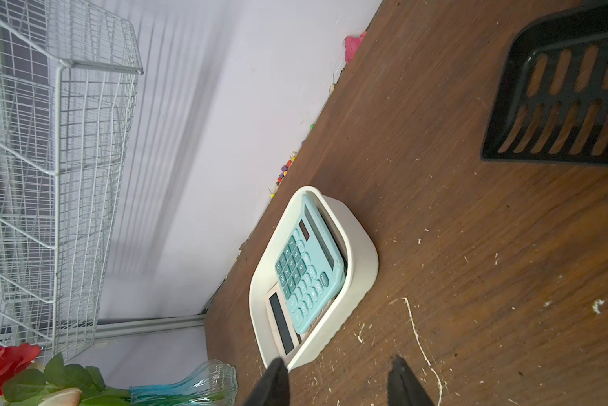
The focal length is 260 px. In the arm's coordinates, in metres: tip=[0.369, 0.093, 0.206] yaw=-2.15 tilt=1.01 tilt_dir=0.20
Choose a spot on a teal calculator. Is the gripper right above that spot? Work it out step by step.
Teal calculator: pixel (311, 272)
Going straight down, the gripper lands at: (513, 320)
Error right in the picture ~ -0.206 m
Error up in the picture ~ 0.037 m
Picture right, in the arm's axes = (cos(yaw), sin(yaw)) = (cos(-2.15), sin(-2.15)) = (-0.547, -0.837)
Picture up, in the arm's axes = (-sin(yaw), cos(yaw)) = (0.837, -0.547)
Move = error right * picture right + error up * picture up = -0.206 * (-0.547, -0.837) + 0.037 * (0.837, -0.547) = (0.144, 0.152) m
Goal = tip + move = (0.369, 0.093) + (0.144, 0.152) = (0.513, 0.245) m
Distance to move = sqrt(0.144**2 + 0.152**2) = 0.209 m
Lined up (within 0.02 m)? 0.209 >= 0.02, so no
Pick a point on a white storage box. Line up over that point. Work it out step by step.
White storage box: pixel (360, 254)
Going straight down, the gripper lands at: (513, 320)
Error right in the picture ~ -0.131 m
Error up in the picture ~ 0.056 m
Picture right, in the arm's axes = (cos(yaw), sin(yaw)) = (cos(-2.15), sin(-2.15)) = (-0.547, -0.837)
Picture up, in the arm's axes = (-sin(yaw), cos(yaw)) = (0.837, -0.547)
Move = error right * picture right + error up * picture up = -0.131 * (-0.547, -0.837) + 0.056 * (0.837, -0.547) = (0.119, 0.079) m
Goal = tip + move = (0.369, 0.093) + (0.119, 0.079) = (0.488, 0.172) m
Distance to move = sqrt(0.119**2 + 0.079**2) = 0.143 m
Lined up before the move (within 0.02 m)? 0.143 >= 0.02, so no
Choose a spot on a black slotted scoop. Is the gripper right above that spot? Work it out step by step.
Black slotted scoop: pixel (596, 61)
Going straight down, the gripper lands at: (513, 320)
Error right in the picture ~ 0.075 m
Error up in the picture ~ 0.184 m
Picture right, in the arm's axes = (cos(yaw), sin(yaw)) = (cos(-2.15), sin(-2.15)) = (-0.547, -0.837)
Picture up, in the arm's axes = (-sin(yaw), cos(yaw)) = (0.837, -0.547)
Move = error right * picture right + error up * picture up = 0.075 * (-0.547, -0.837) + 0.184 * (0.837, -0.547) = (0.113, -0.163) m
Goal = tip + move = (0.369, 0.093) + (0.113, -0.163) = (0.482, -0.070) m
Distance to move = sqrt(0.113**2 + (-0.163)**2) = 0.198 m
Lined up (within 0.02 m)? 0.198 >= 0.02, so no
